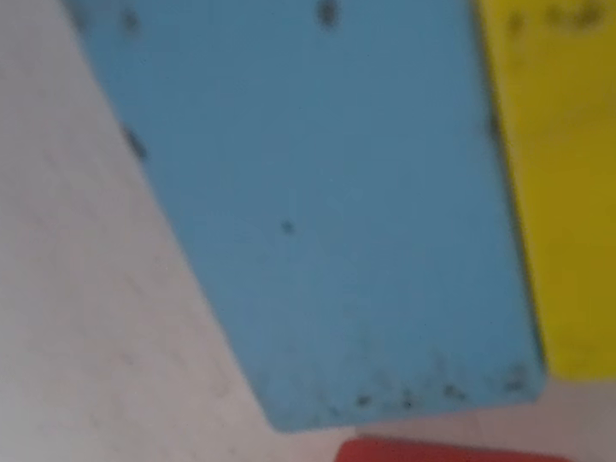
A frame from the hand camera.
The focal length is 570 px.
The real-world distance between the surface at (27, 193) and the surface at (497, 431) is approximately 5.8cm.
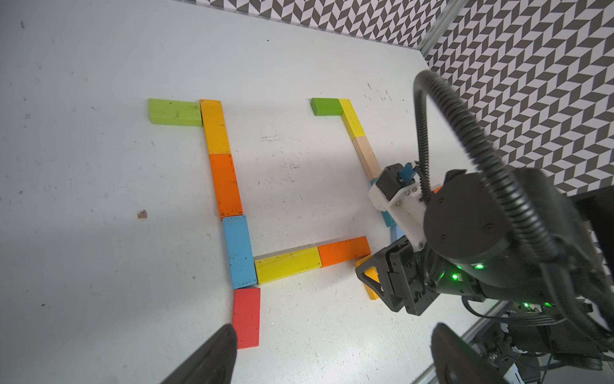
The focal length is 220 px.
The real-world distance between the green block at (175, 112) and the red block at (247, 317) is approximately 27.9cm.
